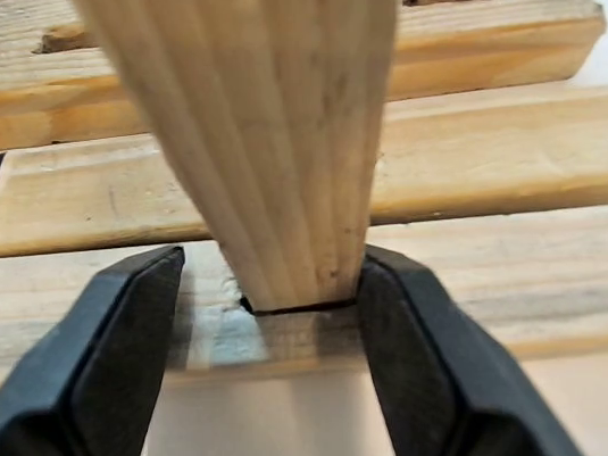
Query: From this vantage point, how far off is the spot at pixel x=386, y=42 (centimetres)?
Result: 4.3
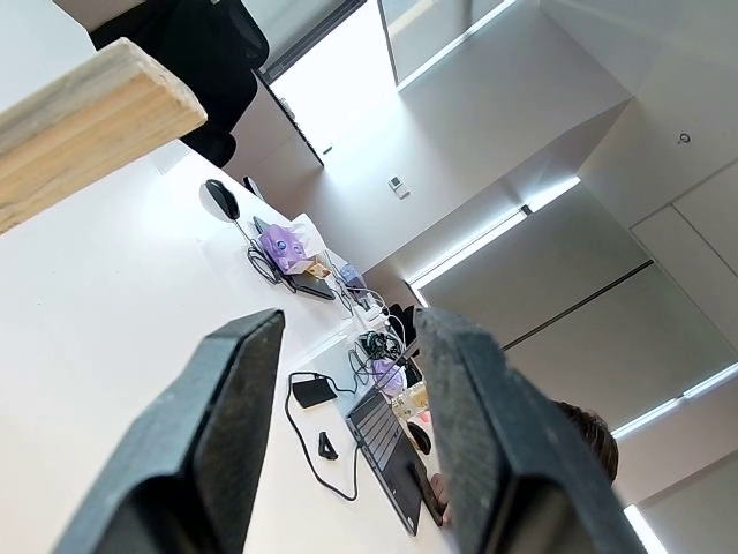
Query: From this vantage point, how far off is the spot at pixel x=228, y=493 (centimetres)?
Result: 6.5
